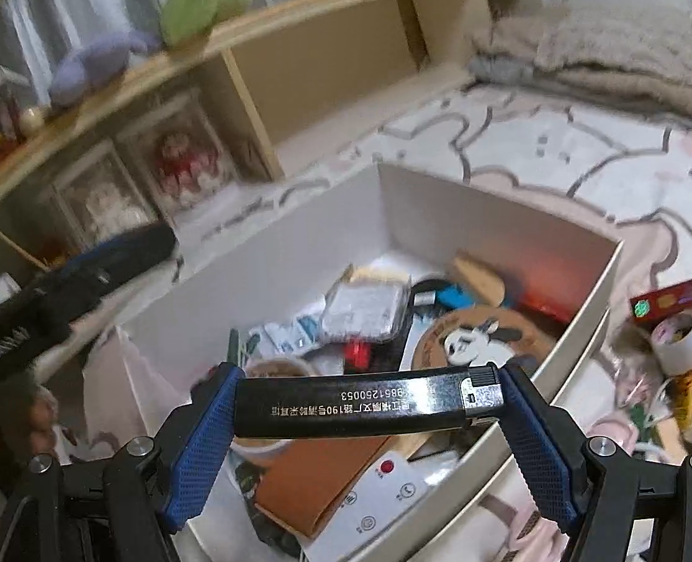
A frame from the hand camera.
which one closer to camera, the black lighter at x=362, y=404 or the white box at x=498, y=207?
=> black lighter
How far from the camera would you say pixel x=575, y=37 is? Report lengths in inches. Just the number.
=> 22.3
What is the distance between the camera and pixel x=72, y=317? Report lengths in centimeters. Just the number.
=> 10.8
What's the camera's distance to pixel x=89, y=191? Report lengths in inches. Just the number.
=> 20.7
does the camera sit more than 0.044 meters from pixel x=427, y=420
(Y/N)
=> Y.
